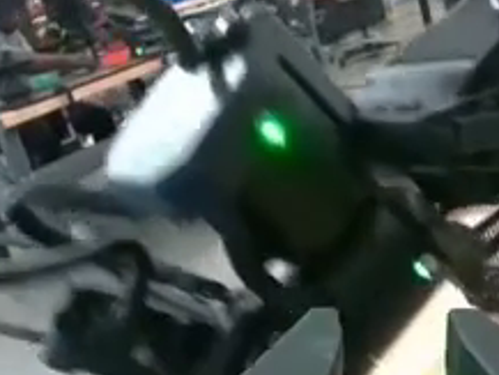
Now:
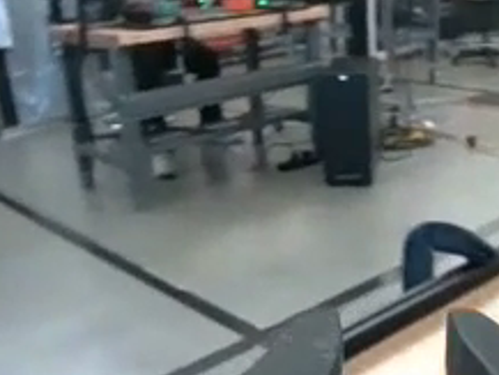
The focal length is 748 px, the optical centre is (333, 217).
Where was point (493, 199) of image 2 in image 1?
hidden
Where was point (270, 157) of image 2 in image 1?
hidden
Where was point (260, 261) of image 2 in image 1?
hidden
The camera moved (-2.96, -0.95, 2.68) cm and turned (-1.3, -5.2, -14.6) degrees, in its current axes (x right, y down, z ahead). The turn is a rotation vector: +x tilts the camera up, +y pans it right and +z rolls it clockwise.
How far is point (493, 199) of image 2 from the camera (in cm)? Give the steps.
Same point in image 1: hidden, so can't triangulate
Depth by eye ≈ 360.6 cm
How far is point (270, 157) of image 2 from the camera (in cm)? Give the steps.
Same point in image 1: hidden, so can't triangulate
Depth by eye ≈ 445.7 cm
